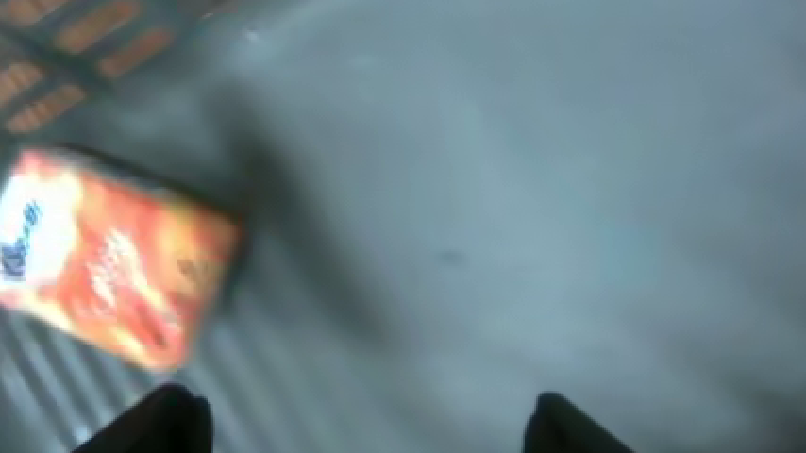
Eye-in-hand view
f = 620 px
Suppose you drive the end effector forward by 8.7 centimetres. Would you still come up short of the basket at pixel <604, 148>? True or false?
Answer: true
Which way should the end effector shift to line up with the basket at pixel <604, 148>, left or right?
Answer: right
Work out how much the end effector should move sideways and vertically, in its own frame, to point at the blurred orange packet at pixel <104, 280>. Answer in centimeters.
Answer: 8.1 left, 3.5 down
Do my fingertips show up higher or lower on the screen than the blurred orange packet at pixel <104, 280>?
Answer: lower
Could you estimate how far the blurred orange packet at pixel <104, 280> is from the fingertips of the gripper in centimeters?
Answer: 12.8
